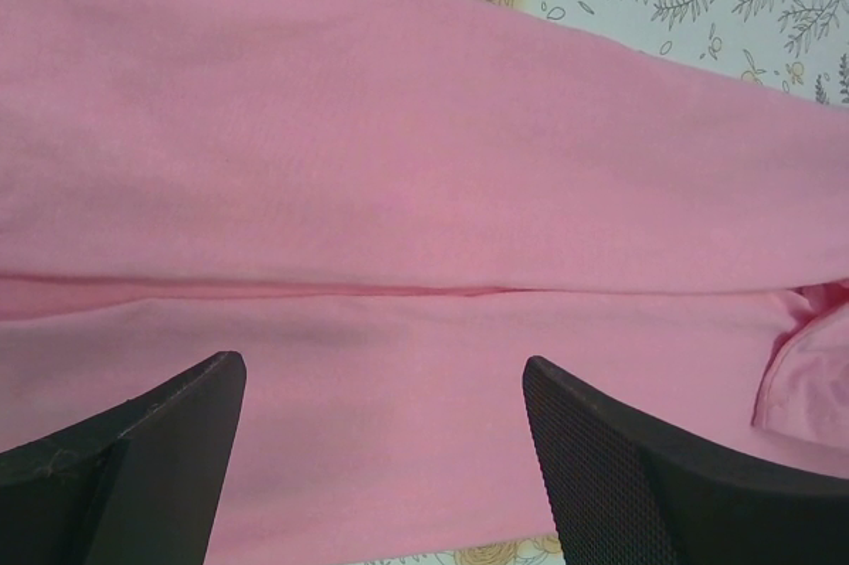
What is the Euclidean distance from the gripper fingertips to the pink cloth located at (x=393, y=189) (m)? 0.089
